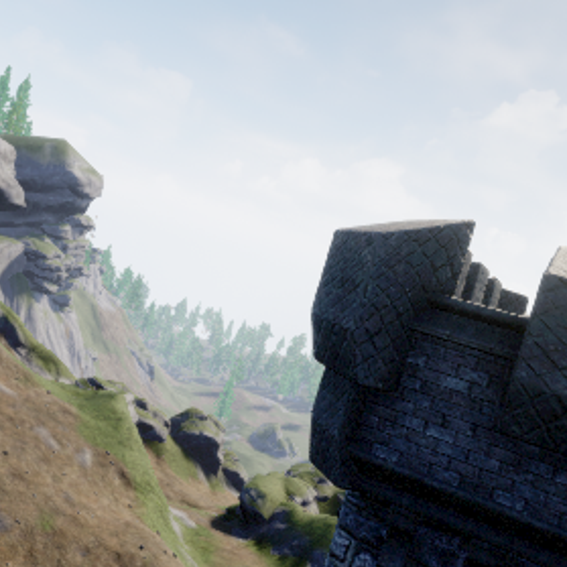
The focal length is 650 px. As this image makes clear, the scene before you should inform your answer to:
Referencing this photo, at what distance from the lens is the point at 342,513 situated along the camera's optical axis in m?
8.57

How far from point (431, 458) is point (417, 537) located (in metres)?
1.19

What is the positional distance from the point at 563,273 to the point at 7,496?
102 feet

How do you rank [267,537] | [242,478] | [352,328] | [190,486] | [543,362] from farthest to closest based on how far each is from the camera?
[242,478] > [190,486] > [267,537] > [352,328] > [543,362]

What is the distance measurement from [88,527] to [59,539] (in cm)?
172

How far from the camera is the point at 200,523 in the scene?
46119 millimetres

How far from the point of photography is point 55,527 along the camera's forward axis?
30.7 m

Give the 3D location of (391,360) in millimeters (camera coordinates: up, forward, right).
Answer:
(-944, 7737, 1310)

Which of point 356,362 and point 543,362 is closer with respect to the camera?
point 543,362

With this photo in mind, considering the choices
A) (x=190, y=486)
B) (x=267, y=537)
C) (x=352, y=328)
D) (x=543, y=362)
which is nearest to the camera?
(x=543, y=362)

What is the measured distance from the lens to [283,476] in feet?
179

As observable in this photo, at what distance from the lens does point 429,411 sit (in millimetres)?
7629

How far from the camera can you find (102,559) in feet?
97.7

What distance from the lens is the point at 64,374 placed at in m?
58.6

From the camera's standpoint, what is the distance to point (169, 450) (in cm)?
6050

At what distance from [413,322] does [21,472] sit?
3104 cm

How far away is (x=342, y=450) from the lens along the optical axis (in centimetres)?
792

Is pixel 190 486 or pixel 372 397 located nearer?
pixel 372 397

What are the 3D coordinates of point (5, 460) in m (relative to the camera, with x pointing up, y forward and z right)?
(-9.11, 33.68, -14.12)

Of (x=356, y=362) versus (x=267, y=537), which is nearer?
(x=356, y=362)

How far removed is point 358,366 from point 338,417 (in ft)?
2.58

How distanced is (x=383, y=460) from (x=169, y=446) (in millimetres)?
55973

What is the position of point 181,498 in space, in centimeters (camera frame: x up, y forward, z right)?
(-1774, 5331, -817)
